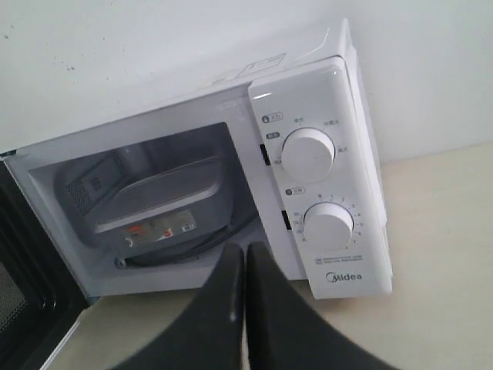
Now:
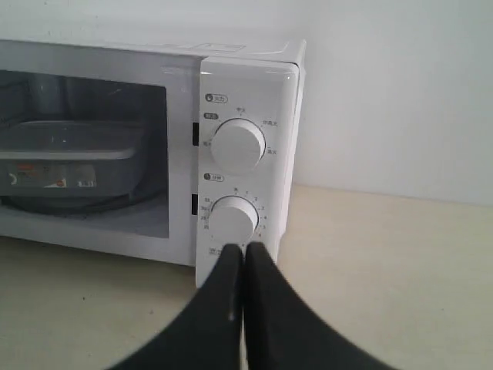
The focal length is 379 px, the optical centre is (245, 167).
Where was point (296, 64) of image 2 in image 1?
[338, 55]
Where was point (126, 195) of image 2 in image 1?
[225, 227]
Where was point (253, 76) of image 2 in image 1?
[300, 85]
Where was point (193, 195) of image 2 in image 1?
[283, 212]
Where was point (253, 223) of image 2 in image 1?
[349, 224]
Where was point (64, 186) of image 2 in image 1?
[171, 235]
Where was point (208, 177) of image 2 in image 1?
[290, 192]
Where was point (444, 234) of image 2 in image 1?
out of view
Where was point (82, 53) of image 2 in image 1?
[147, 119]
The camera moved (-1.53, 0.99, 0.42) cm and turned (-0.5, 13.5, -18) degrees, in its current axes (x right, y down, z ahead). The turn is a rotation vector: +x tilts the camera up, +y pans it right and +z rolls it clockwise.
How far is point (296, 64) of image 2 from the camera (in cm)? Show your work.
In image 1: (338, 55)
Lens distortion: small
Without the rotation = (338, 55) rotated by (0.5, -13.5, 18) degrees = (278, 75)
Parallax in x = 278 - 296 = -18 px
Pixels from centre = 278 - 245 = 33 px
Depth = (focal length × move right - pixels from centre × move ahead) / parallax = (379 × (-1.53) - 33 × 0.42) / (-18) = (-579.87 - 13.86) / (-18) = -593.73 / (-18) = 33.0 cm
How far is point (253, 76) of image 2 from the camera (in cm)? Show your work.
In image 1: (300, 85)
Lens distortion: small
Without the rotation = (300, 85) rotated by (0.5, -13.5, 18) degrees = (235, 90)
Parallax in x = 235 - 253 = -18 px
Pixels from centre = 235 - 245 = -10 px
Depth = (focal length × move right - pixels from centre × move ahead) / parallax = (379 × (-1.53) - (-10) × 0.42) / (-18) = (-579.87 - (-4.2)) / (-18) = -575.67 / (-18) = 32.0 cm
